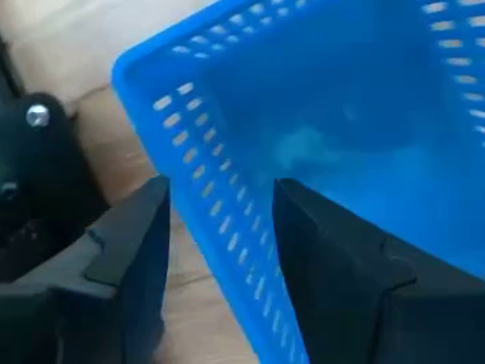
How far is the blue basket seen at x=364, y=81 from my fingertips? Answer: About 11.1 cm.
